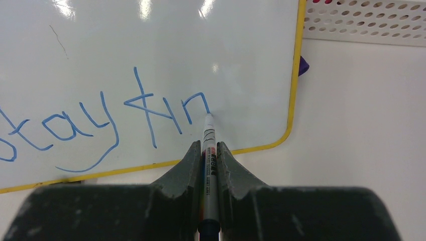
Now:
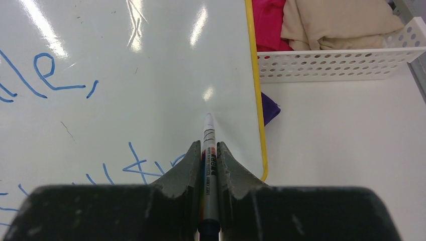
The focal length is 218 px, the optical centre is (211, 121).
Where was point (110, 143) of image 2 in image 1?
[111, 65]
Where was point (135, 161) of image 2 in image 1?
[140, 93]
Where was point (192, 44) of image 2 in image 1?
out of view
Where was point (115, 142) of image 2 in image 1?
[117, 65]
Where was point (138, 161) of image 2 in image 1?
[144, 94]
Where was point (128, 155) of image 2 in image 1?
[132, 84]
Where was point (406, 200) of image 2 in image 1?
out of view
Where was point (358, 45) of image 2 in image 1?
out of view
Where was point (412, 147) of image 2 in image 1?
out of view
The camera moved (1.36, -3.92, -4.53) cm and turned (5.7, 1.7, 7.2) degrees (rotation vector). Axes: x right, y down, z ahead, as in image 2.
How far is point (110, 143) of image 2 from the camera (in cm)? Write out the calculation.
Same point in image 1: (111, 65)
Lens distortion: small
Without the rotation = (111, 65) rotated by (-5.7, -1.7, -7.2) degrees = (100, 100)
Disparity in y = 100 - 143 = -43 px
Pixels from centre = 100 - 121 = -21 px
Depth = (focal length · move down - pixels from centre · move ahead) / disparity = (218 · (-3.92) - (-21) · (-4.53)) / (-43) = (-854.56 - 95.13) / (-43) = -949.69 / (-43) = 22.1 cm
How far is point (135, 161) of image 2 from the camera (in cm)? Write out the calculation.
Same point in image 1: (140, 93)
Lens distortion: small
Without the rotation = (140, 93) rotated by (-5.7, -1.7, -7.2) degrees = (132, 124)
Disparity in y = 124 - 161 = -37 px
Pixels from centre = 124 - 121 = 3 px
Depth = (focal length · move down - pixels from centre · move ahead) / disparity = (218 · (-3.92) - 3 · (-4.53)) / (-37) = (-854.56 - (-13.59)) / (-37) = -840.97 / (-37) = 22.7 cm
